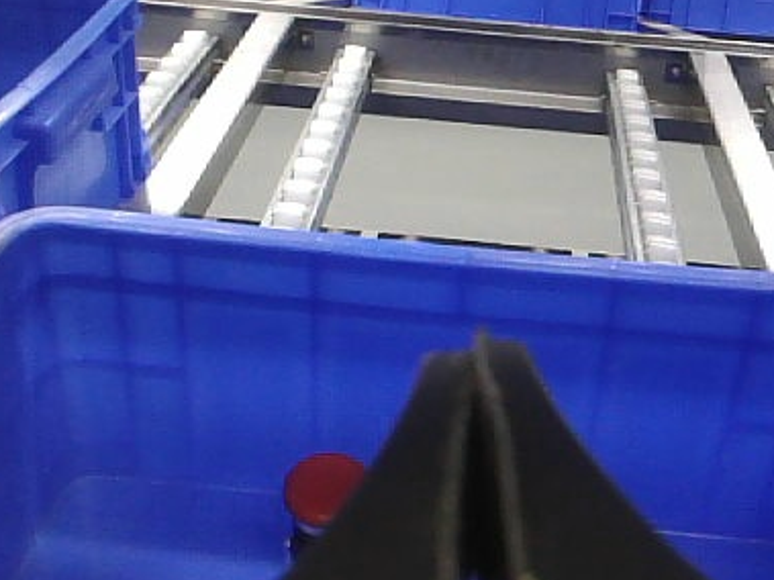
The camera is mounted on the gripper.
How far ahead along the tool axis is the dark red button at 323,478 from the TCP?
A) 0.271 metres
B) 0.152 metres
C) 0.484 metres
A
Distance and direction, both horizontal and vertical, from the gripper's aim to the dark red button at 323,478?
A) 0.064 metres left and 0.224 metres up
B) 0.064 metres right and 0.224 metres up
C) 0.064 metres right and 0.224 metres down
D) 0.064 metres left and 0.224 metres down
D
